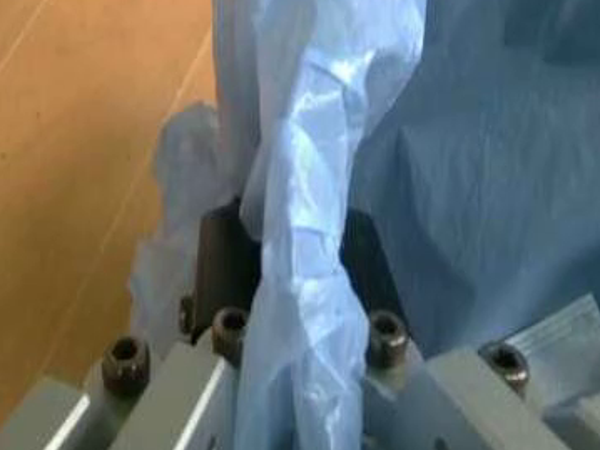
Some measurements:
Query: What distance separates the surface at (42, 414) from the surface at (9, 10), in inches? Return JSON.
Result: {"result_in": 18.1}
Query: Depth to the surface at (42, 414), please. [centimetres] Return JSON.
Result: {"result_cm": 7.8}
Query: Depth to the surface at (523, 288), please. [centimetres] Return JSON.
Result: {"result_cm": 24.3}
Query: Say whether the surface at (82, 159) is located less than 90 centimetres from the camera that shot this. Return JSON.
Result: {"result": true}
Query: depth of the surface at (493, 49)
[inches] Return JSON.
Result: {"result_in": 9.0}
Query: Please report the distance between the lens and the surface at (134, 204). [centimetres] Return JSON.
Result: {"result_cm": 42.5}
